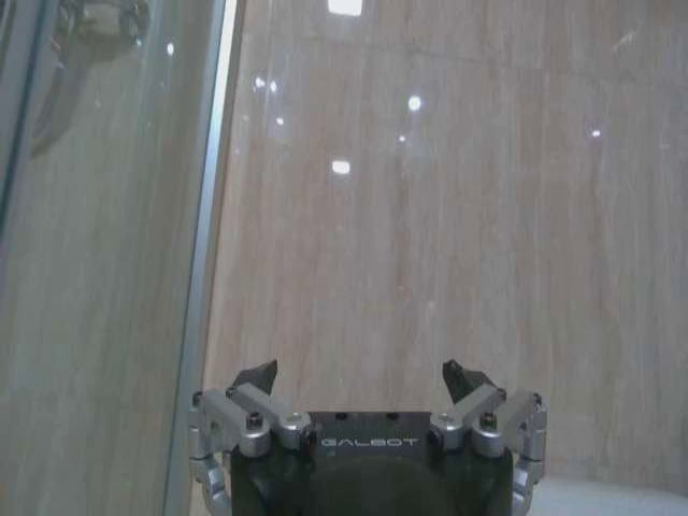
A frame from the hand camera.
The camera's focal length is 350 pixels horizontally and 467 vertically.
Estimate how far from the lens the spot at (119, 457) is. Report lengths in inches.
20.6
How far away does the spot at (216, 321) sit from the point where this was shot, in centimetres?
61.3
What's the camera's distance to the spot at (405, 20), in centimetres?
73.4
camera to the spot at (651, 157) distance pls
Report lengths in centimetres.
71.6
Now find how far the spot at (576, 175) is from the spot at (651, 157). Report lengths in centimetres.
16.5
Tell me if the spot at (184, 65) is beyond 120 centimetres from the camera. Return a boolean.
false
